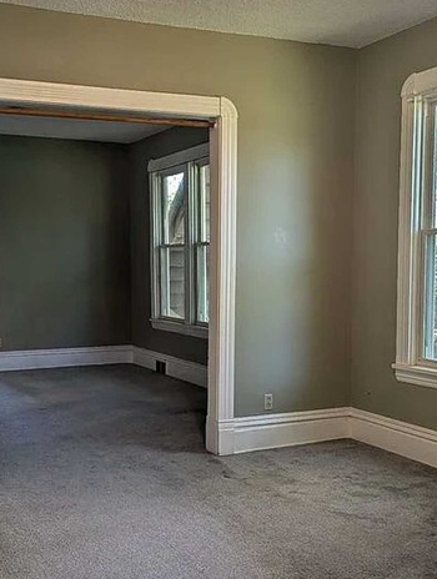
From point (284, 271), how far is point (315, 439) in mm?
1203

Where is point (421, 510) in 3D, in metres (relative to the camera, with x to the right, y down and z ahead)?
(1.03, 1.13, 3.69)

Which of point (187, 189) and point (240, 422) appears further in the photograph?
point (187, 189)

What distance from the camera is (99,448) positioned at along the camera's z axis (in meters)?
4.85

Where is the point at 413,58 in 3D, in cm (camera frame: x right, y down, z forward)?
(121, -144, 465)

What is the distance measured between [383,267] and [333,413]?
1.09 m

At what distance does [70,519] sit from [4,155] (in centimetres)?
573

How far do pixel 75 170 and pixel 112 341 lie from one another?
2.13 meters

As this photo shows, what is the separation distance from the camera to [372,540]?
10.8 feet

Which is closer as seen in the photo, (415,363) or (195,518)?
(195,518)

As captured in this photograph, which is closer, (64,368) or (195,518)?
(195,518)

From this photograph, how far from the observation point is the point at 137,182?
866cm

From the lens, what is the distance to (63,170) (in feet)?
28.0

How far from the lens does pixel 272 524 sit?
3.48 m

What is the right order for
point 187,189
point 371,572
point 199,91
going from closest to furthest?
point 371,572, point 199,91, point 187,189

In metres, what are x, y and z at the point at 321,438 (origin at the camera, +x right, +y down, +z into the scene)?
(0.72, 1.05, 5.07)

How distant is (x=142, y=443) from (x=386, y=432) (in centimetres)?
166

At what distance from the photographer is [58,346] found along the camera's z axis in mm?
8530

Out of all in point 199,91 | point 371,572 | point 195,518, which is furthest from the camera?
point 199,91

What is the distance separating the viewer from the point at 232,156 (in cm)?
470

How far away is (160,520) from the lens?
3.50m

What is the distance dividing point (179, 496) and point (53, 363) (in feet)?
16.1

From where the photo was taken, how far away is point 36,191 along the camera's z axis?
8409 millimetres
